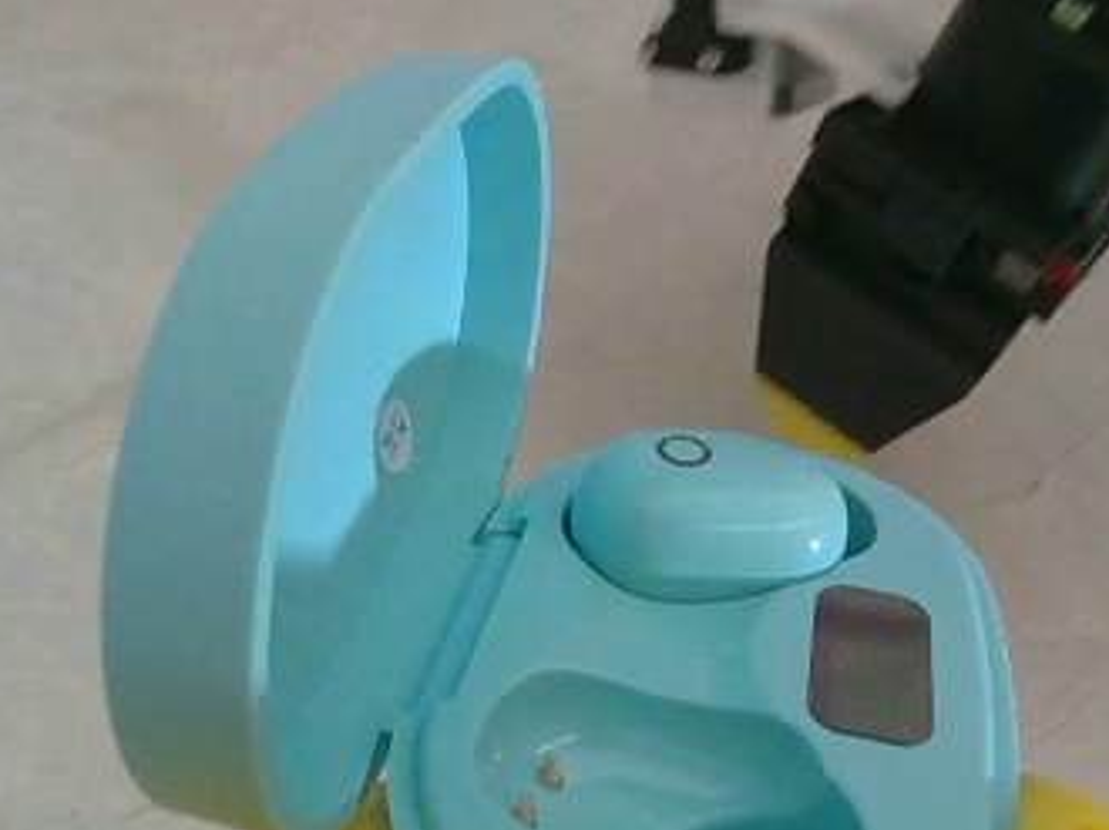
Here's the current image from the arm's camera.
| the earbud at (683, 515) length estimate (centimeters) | 2.1 |
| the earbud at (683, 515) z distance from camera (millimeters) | 95 |
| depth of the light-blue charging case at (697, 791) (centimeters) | 8.4 |
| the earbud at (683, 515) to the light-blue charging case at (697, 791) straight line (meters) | 0.020 |
